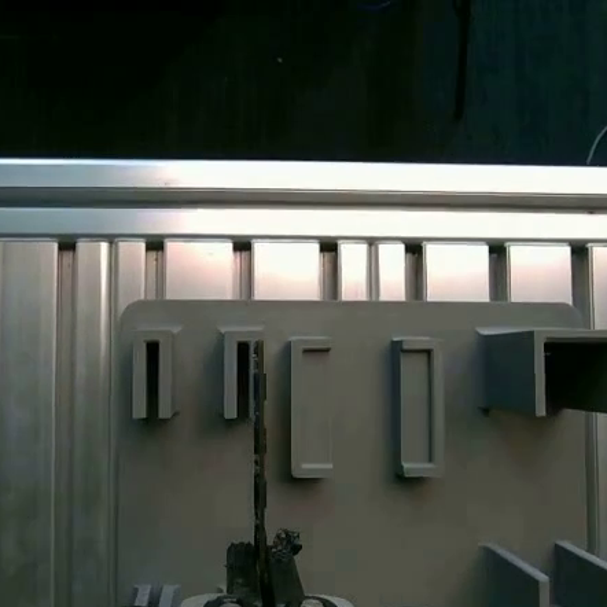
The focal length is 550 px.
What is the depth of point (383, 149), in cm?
108.3
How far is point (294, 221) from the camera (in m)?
0.247
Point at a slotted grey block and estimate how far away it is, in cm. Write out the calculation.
Position in the image: (419, 385)
Endpoints: (417, 338), (420, 476)
Apparent size = sqrt((420 - 417)^2 + (476 - 338)^2) = 138 px
True size ≈ 5.8 cm
Distance from the camera = focal length * true size / apparent size = 550 * 5.8 / 138 = 23.1 cm
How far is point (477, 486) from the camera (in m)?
0.239
